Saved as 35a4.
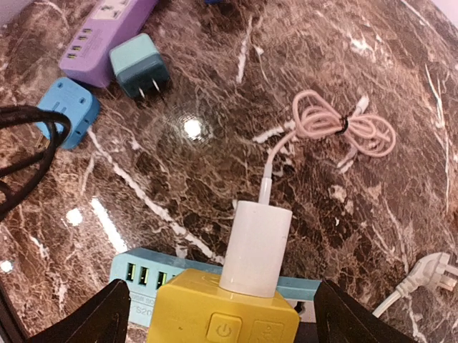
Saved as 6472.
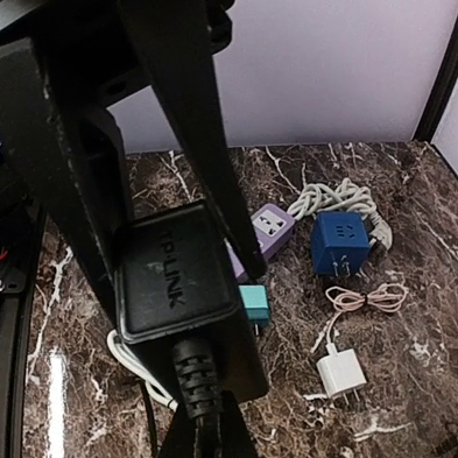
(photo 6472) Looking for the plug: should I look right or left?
right

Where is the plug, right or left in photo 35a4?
left

